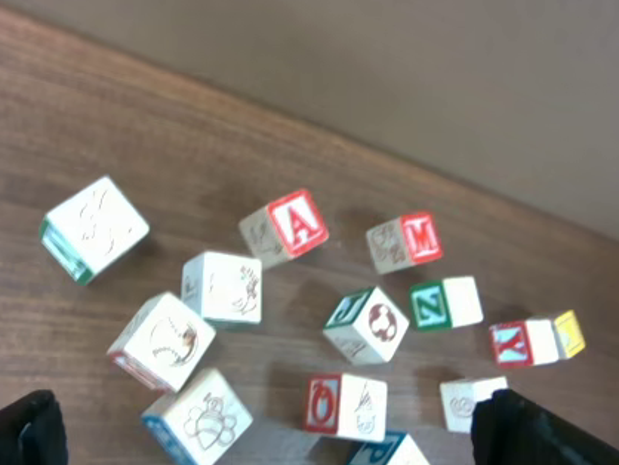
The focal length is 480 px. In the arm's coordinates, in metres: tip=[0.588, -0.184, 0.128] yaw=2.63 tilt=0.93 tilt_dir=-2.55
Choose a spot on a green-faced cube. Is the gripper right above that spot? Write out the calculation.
Green-faced cube: pixel (444, 301)
Spot straight below the gripper: (108, 413)
Gap right in the picture ≈ 0.186 m
Gap up in the picture ≈ 0.067 m
Picture right, in the arm's axes = (cos(yaw), sin(yaw)) = (cos(2.63), sin(2.63)) = (-0.872, 0.490)
Picture up, in the arm's axes = (-sin(yaw), cos(yaw)) = (-0.490, -0.872)
Move = gap right × picture right + gap up × picture up = 0.186 × (-0.872, 0.490) + 0.067 × (-0.490, -0.872) = (-0.195, 0.033) m
Goal = tip + move = (0.588, -0.184) + (-0.195, 0.033) = (0.393, -0.151) m
Length of the move = √((-0.195)² + 0.033²) = 0.198 m
Lined up (within 0.02 m)? 0.198 ≥ 0.02, so no
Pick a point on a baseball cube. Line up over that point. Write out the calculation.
Baseball cube: pixel (159, 348)
Spot straight below the gripper: (108, 413)
Gap right in the picture ≈ 0.011 m
Gap up in the picture ≈ 0.026 m
Picture right, in the arm's axes = (cos(yaw), sin(yaw)) = (cos(2.63), sin(2.63)) = (-0.872, 0.490)
Picture up, in the arm's axes = (-sin(yaw), cos(yaw)) = (-0.490, -0.872)
Move = gap right × picture right + gap up × picture up = 0.011 × (-0.872, 0.490) + 0.026 × (-0.490, -0.872) = (-0.022, -0.017) m
Goal = tip + move = (0.588, -0.184) + (-0.022, -0.017) = (0.566, -0.201) m
Length of the move = √((-0.022)² + (-0.017)²) = 0.028 m
Lined up before moving (within 0.02 m)? 0.028 ≥ 0.02, so no
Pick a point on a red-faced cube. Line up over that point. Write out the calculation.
Red-faced cube: pixel (283, 230)
Spot straight below the gripper: (108, 413)
Gap right in the picture ≈ 0.068 m
Gap up in the picture ≈ 0.087 m
Picture right, in the arm's axes = (cos(yaw), sin(yaw)) = (cos(2.63), sin(2.63)) = (-0.872, 0.490)
Picture up, in the arm's axes = (-sin(yaw), cos(yaw)) = (-0.490, -0.872)
Move = gap right × picture right + gap up × picture up = 0.068 × (-0.872, 0.490) + 0.087 × (-0.490, -0.872) = (-0.102, -0.043) m
Goal = tip + move = (0.588, -0.184) + (-0.102, -0.043) = (0.486, -0.227) m
Length of the move = √((-0.102)² + (-0.043)²) = 0.111 m
Lined up before moving (within 0.02 m)? 0.111 ≥ 0.02, so no
